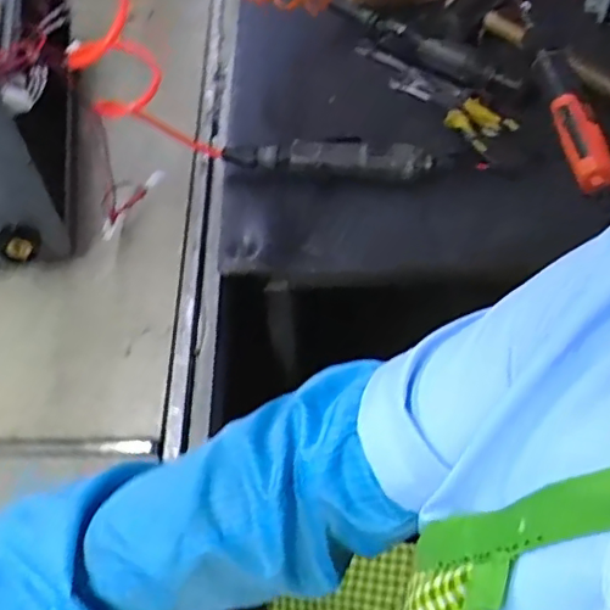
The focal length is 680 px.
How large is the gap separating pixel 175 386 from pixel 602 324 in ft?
1.475

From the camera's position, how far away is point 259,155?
2.456ft

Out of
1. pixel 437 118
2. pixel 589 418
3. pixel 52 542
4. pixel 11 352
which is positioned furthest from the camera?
pixel 437 118

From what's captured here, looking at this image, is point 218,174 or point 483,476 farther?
point 218,174

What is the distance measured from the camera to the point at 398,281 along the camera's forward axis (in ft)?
2.398

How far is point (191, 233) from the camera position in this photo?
2.392 ft

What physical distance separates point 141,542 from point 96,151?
0.445 metres

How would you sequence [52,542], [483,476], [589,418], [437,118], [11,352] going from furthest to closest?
[437,118], [11,352], [52,542], [483,476], [589,418]

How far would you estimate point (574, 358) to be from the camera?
277mm

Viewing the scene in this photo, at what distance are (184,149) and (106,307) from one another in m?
0.198

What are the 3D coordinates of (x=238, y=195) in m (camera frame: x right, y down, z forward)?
(-0.075, -0.123, 0.758)

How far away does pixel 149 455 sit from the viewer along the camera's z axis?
61.9 cm

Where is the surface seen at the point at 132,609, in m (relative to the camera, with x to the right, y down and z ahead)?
(-0.100, 0.175, 0.388)

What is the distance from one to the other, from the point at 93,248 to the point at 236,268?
17.2cm

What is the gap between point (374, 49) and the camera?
0.858m

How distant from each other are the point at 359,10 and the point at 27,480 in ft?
2.164

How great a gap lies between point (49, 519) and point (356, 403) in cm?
18.7

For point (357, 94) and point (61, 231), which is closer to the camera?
point (61, 231)

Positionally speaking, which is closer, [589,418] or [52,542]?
[589,418]

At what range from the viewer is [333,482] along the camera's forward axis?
1.183 feet

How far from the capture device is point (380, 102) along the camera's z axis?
832mm

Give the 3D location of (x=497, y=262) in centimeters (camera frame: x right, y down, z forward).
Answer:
(20.1, -4.5, 71.4)

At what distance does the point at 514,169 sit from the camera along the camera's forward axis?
0.729 metres
